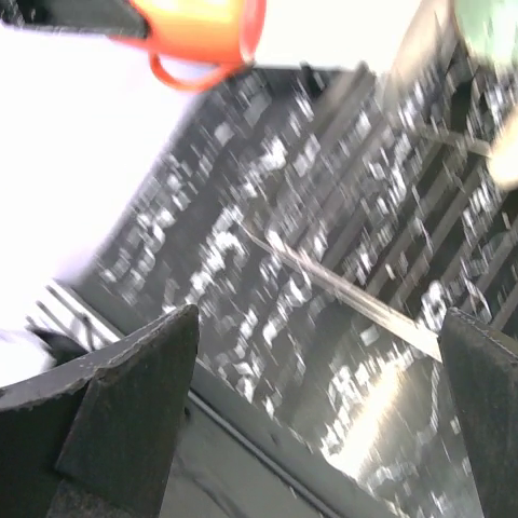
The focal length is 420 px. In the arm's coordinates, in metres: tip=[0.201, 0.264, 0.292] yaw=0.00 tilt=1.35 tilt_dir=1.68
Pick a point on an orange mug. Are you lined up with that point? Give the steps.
Orange mug: at (204, 31)
Where the gripper would land if lowered vertically: (460, 409)
Error right in the image ≈ -0.084 m
Error up in the image ≈ 0.211 m
Image right, in the arm's axes = (cos(yaw), sin(yaw)) = (cos(0.00), sin(0.00)) = (1.000, 0.000)
Image up, in the arm's axes = (-sin(yaw), cos(yaw)) = (0.000, 1.000)
Move = error right × image right + error up × image up = -0.084 × (1.000, 0.000) + 0.211 × (0.000, 1.000) = (-0.084, 0.211) m
Target = tip + move = (0.201, 0.264) + (-0.084, 0.211) = (0.117, 0.475) m
Length of the move = √((-0.084)² + 0.211²) = 0.227 m
Lined up (within 0.02 m)? 0.227 ≥ 0.02, so no
